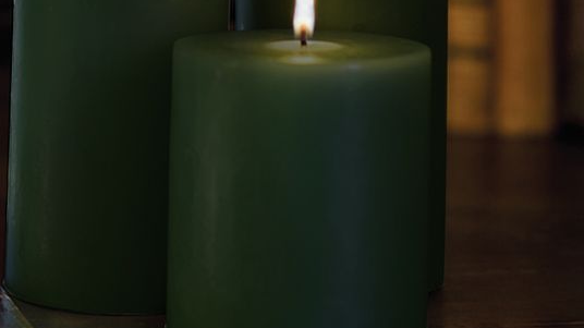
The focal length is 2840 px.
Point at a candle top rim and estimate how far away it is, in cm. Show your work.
Position in the image: (317, 45)
Opposite edges: (175, 43), (428, 51)
Size in the image = sqrt((428 - 175)^2 + (51 - 43)^2) = 253 px
True size ≈ 7.5 cm
Distance from the camera = focal length * true size / size in the image = 2840 * 7.5 / 253 = 84.2 cm
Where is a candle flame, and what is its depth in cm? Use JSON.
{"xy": [304, 2], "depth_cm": 85.3}
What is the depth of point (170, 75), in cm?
86.7
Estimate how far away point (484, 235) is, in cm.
100.4
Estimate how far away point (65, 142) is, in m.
0.874
